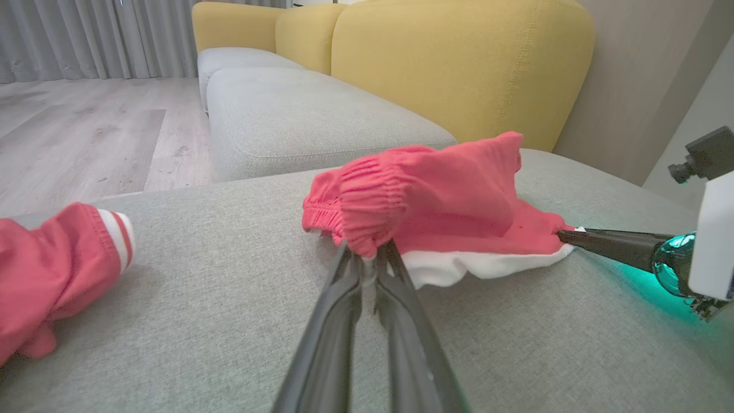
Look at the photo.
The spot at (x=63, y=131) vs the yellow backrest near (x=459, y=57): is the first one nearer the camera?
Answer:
no
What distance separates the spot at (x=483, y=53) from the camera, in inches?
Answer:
The depth is 26.8 inches.
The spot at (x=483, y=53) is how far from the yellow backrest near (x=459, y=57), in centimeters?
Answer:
Just about 7.9 centimeters.
